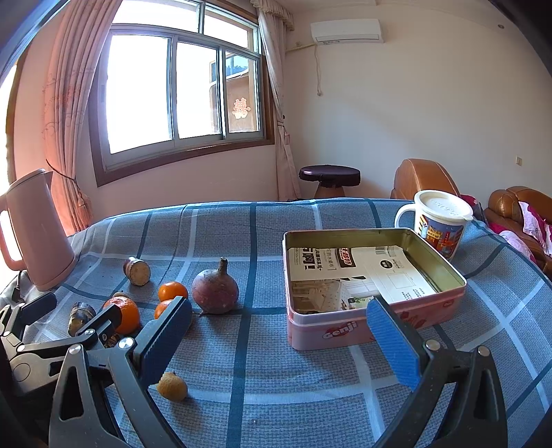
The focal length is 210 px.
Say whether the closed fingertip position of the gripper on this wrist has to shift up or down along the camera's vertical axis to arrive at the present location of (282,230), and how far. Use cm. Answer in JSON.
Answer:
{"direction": "up", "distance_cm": 4.8}

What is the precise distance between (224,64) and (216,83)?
0.208 m

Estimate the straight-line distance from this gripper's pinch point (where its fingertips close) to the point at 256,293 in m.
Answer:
0.127

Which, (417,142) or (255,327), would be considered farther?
(417,142)

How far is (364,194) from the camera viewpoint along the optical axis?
2288 mm

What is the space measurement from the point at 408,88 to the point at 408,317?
246.0 centimetres

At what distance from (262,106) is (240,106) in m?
0.273

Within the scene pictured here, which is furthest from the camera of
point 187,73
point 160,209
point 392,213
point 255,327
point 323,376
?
point 187,73

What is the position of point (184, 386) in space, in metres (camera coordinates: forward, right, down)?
(0.125, -0.074, 0.118)

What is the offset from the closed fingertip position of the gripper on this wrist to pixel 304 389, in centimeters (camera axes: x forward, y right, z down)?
(0.8, 2.0, 8.6)

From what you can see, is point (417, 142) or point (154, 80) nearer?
point (154, 80)

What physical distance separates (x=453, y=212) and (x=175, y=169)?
4.770ft

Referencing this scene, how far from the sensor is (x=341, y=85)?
1.833m

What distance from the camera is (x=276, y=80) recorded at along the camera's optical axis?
178.3 centimetres

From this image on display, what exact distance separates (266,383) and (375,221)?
29.7cm

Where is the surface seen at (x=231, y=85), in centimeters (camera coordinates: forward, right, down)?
(159.3, -44.4, -144.0)

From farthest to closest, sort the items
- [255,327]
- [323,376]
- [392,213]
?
1. [392,213]
2. [255,327]
3. [323,376]

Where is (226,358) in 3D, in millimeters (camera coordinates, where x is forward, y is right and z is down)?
(166, -47, 110)

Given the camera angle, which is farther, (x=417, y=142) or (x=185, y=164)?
(x=417, y=142)

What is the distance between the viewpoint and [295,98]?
2124 millimetres

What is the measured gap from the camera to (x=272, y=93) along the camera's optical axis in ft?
6.277

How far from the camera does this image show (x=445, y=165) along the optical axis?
166.2 cm

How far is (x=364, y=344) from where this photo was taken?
172 millimetres

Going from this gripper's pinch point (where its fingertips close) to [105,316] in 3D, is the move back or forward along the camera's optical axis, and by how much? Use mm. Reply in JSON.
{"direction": "back", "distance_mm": 23}

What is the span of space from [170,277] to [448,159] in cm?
256.0

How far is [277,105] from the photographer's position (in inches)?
77.67

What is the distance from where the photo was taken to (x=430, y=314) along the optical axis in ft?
0.534
